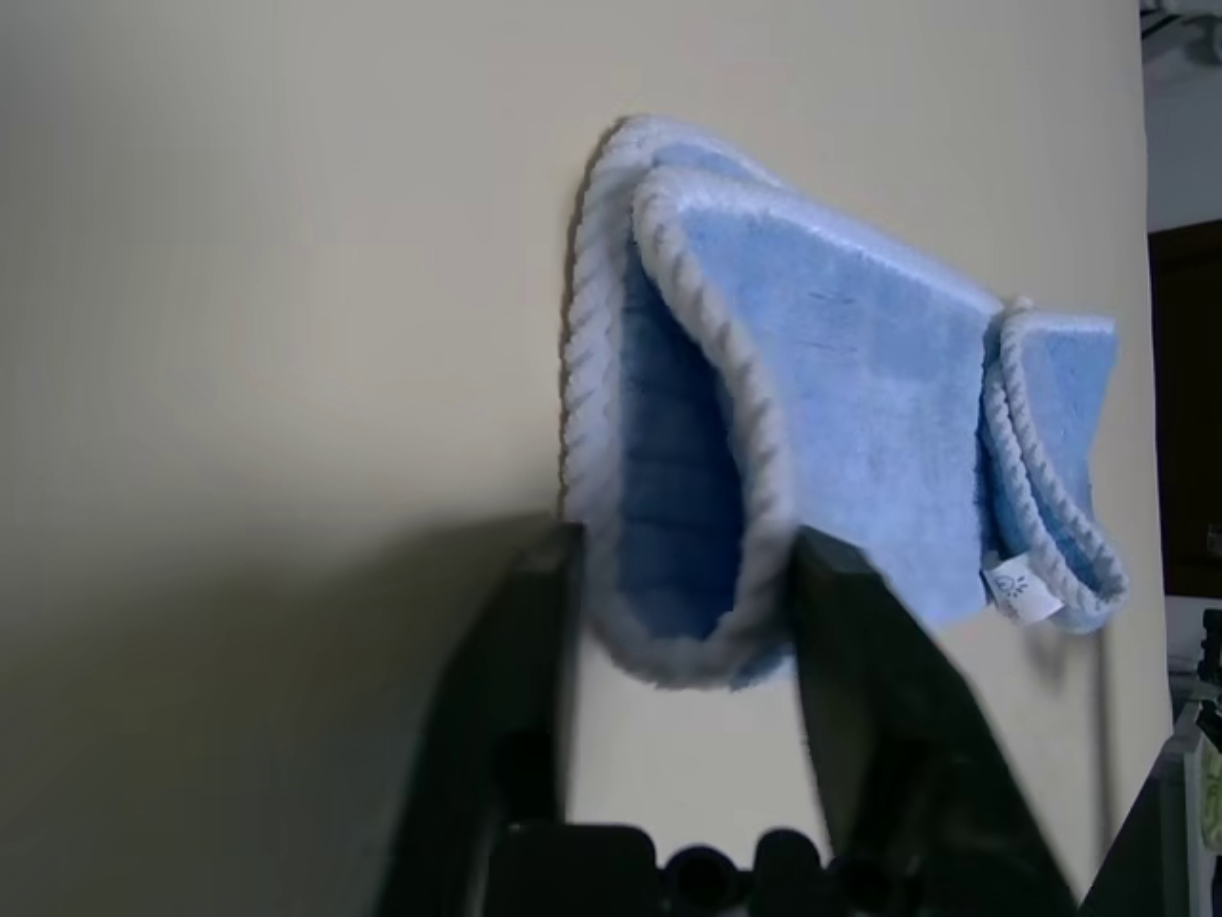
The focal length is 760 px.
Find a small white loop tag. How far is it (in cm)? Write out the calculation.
Position in the image: (1016, 591)
Edge pixels: (997, 563), (1042, 620)
Size in the image = sqrt((1042 - 997)**2 + (620 - 563)**2) = 73 px
True size ~ 2.4 cm
Depth = focal length * true size / size in the image = 760 * 2.4 / 73 = 25.0 cm
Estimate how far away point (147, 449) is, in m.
0.093
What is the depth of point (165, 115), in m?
0.095
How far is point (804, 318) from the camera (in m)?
0.176
